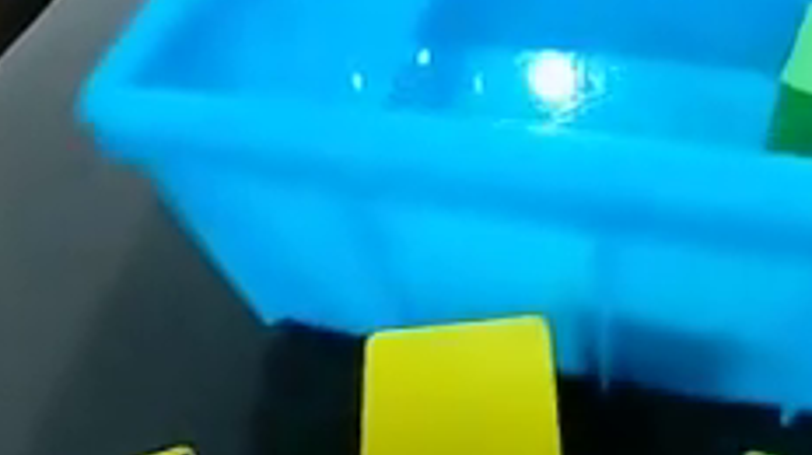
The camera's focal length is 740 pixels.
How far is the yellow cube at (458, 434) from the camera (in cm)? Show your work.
Actual size ≈ 3.0 cm
Opposite edges: (363, 443), (555, 425)
Apparent size = sqrt((555 - 363)^2 + (443 - 425)^2) = 193 px
Distance = focal length * actual size / apparent size = 740 * 3.0 / 193 = 11.5 cm
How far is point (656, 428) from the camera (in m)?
0.13
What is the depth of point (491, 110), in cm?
18.1
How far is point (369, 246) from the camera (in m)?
0.11
